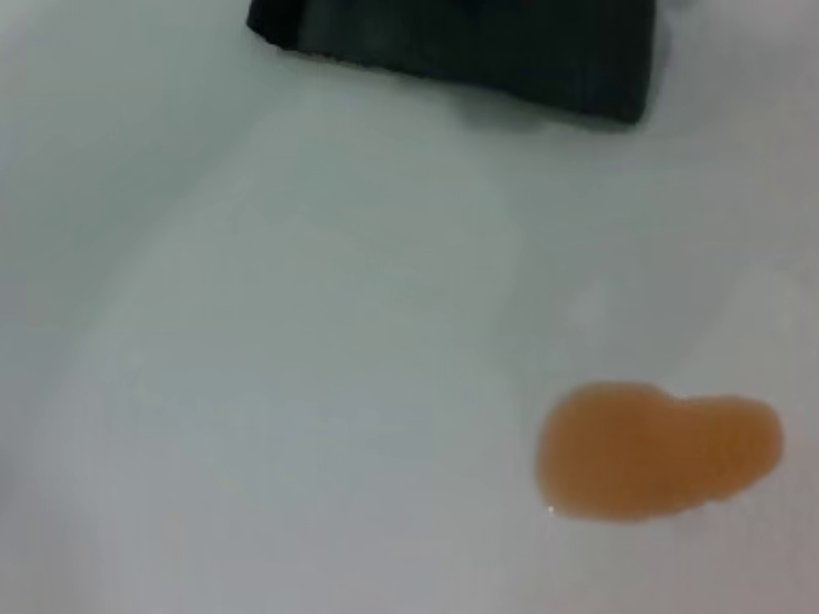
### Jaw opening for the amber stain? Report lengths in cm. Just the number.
2.7

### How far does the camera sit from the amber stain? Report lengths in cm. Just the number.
27.5

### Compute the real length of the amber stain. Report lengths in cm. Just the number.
4.8

